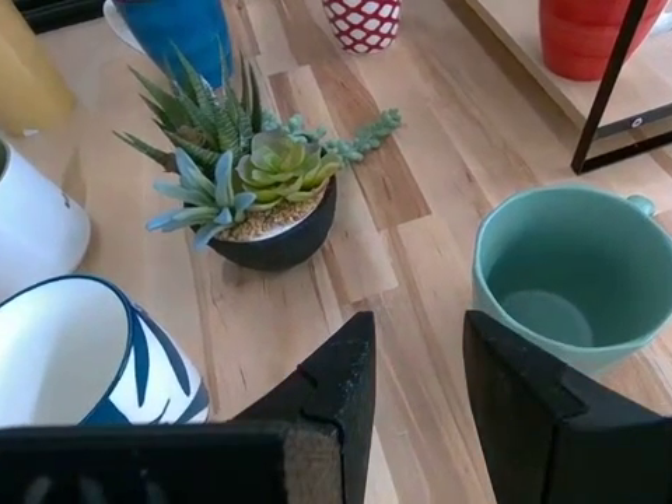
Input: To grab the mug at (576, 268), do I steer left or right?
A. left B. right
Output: B.
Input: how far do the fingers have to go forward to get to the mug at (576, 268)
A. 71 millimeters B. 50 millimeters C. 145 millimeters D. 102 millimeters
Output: C.
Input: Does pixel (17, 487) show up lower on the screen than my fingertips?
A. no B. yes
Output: B.
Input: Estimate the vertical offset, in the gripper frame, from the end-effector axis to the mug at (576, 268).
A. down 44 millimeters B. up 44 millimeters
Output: A.
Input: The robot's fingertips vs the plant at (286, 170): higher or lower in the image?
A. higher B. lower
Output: B.
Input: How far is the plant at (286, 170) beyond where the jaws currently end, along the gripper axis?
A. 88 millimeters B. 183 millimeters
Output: B.
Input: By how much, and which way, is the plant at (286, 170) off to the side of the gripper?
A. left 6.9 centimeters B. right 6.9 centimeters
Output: A.
